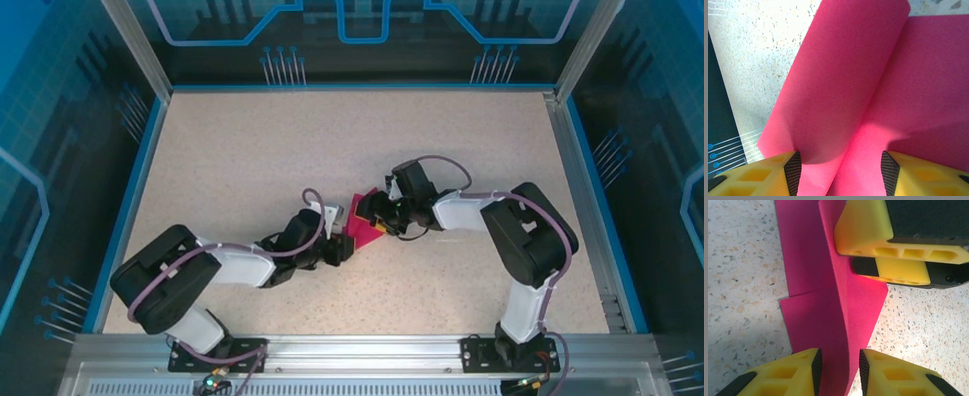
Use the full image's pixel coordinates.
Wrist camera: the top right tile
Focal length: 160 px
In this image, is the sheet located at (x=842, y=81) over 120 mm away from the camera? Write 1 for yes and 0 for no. 0
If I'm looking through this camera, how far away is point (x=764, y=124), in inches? approximately 10.9 in
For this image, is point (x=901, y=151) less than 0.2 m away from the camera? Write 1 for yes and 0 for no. 1
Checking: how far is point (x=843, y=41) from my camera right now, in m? approximately 0.071 m
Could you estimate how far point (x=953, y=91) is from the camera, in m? approximately 0.062 m
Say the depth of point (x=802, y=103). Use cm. approximately 8.5 cm
